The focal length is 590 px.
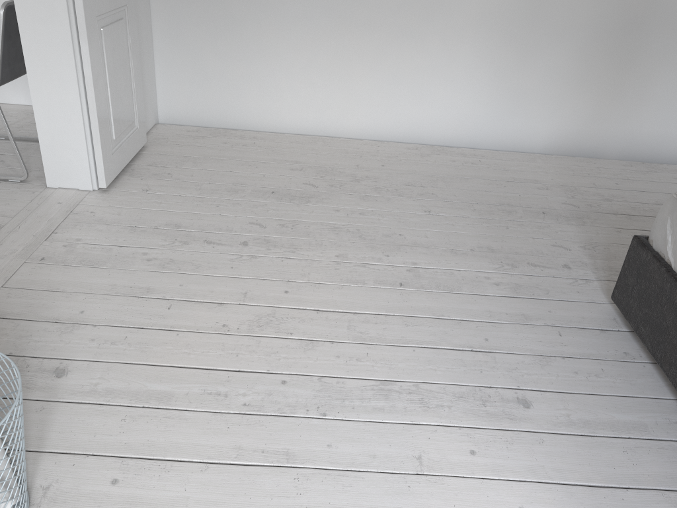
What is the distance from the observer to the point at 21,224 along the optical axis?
2455mm

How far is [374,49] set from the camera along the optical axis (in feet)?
11.7

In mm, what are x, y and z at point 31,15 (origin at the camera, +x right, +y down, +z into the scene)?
(-1264, -973, 2414)

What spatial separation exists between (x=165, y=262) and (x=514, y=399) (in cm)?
138

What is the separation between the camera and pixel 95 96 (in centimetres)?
257

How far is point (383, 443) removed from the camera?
1.59m

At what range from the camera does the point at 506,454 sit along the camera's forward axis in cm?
159

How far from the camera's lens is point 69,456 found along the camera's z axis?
4.82 feet

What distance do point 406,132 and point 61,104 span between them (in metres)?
2.07

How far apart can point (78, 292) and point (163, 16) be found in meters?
2.08

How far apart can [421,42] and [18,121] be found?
8.16ft

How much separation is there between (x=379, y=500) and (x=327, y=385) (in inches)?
16.4

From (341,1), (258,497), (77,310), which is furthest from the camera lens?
(341,1)

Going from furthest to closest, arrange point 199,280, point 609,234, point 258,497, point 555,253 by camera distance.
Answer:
1. point 609,234
2. point 555,253
3. point 199,280
4. point 258,497

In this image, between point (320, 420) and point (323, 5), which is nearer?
point (320, 420)

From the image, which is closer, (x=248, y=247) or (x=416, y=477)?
(x=416, y=477)

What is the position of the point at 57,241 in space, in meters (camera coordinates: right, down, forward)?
(-1.14, -0.04, 2.38)

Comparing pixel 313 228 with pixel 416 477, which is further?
pixel 313 228

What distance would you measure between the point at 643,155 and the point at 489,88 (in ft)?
3.80

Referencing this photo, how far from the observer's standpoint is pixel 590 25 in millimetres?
3484

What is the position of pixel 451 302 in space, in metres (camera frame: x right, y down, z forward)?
(0.43, 0.19, 2.21)

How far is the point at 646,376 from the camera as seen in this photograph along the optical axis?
1.93m

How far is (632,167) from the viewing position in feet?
12.2
